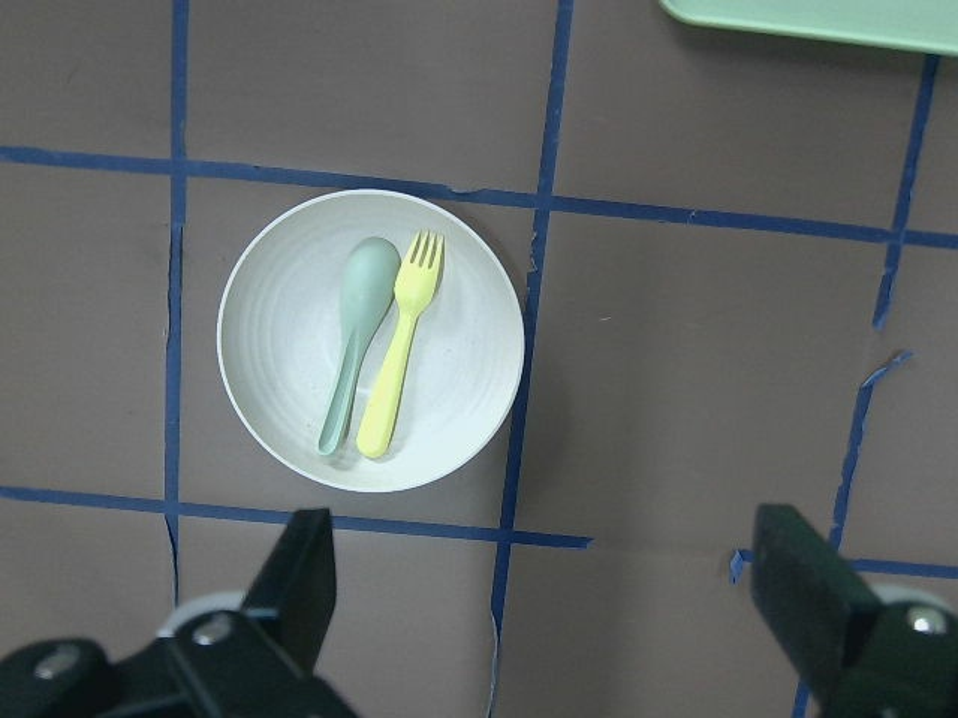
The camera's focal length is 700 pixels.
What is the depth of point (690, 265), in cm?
46.5
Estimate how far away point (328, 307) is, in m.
0.468
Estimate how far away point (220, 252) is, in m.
0.461
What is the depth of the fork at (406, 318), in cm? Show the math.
True size ≈ 15.3 cm
Edge pixels: (372, 456), (428, 232)
Apparent size = √((428 − 372)² + (456 − 232)²) = 231 px
Distance from the camera = focal length × true size ÷ apparent size = 700 × 15.3 ÷ 231 = 46.4 cm
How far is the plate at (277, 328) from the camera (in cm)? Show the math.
True size ≈ 19.4 cm
Edge pixels: (217, 341), (523, 341)
Apparent size = 523 − 217 = 306 px
Distance from the camera = focal length × true size ÷ apparent size = 700 × 19.4 ÷ 306 = 44.4 cm
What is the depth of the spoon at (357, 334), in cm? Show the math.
True size ≈ 14.3 cm
Edge pixels: (335, 450), (377, 238)
Apparent size = √((377 − 335)² + (450 − 238)²) = 216 px
Distance from the camera = focal length × true size ÷ apparent size = 700 × 14.3 ÷ 216 = 46.3 cm
